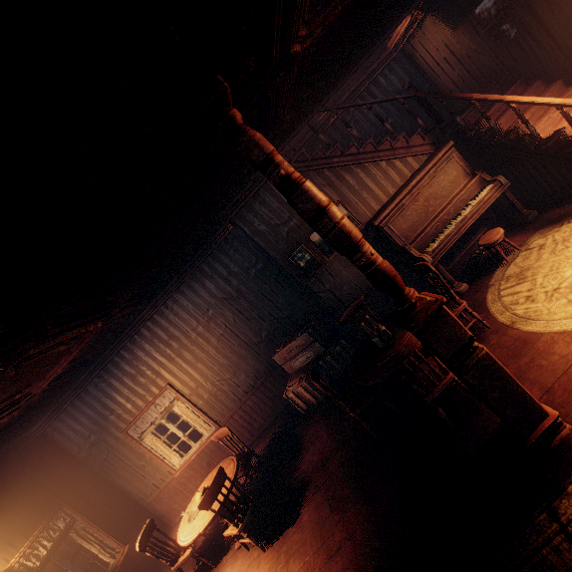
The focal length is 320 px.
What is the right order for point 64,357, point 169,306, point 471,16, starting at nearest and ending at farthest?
point 64,357 < point 471,16 < point 169,306

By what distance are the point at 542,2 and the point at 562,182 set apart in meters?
2.61

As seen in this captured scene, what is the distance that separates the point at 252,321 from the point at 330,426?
297 centimetres

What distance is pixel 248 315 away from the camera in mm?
7475

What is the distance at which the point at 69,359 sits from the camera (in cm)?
502

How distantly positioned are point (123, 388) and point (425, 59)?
9915 millimetres

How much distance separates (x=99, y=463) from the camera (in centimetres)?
757

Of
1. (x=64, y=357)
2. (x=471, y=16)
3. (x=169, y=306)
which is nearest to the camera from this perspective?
(x=64, y=357)

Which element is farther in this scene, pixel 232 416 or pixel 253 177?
pixel 232 416

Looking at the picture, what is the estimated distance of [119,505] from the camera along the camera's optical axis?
24.0 feet

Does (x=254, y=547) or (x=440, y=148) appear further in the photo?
(x=440, y=148)

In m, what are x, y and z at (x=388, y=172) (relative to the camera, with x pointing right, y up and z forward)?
(1.97, 2.18, 6.10)

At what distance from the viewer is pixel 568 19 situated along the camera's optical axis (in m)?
4.48

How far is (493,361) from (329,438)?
3501 millimetres

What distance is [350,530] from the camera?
3655mm

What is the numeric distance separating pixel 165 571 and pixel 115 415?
330 centimetres

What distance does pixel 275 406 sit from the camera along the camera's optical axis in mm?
7696

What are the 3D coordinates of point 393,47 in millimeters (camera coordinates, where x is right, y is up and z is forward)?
(2351, 5232, 6945)

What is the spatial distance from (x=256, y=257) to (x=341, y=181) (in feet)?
8.34

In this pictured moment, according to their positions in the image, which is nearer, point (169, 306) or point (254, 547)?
point (254, 547)

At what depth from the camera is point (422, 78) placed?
7.23 meters

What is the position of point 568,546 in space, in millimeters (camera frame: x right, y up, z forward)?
(1928, -1778, 2116)

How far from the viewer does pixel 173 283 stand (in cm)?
721
